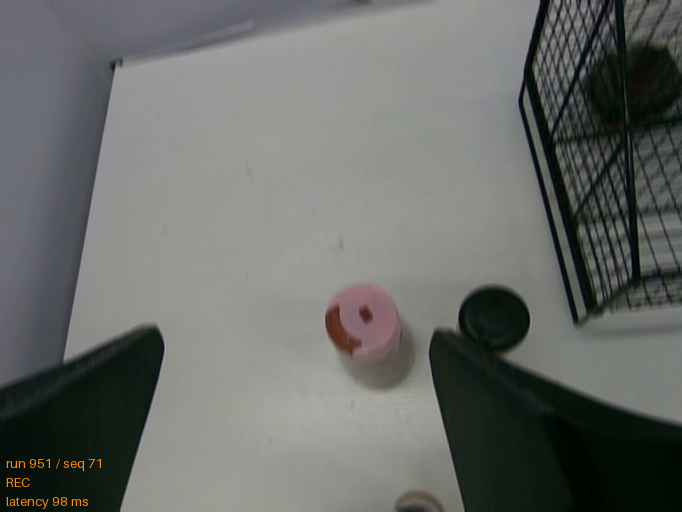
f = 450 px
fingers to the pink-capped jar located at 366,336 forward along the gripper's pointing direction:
7 cm
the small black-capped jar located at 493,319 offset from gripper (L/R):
11 cm to the right
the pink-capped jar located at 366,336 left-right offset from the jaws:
4 cm to the right
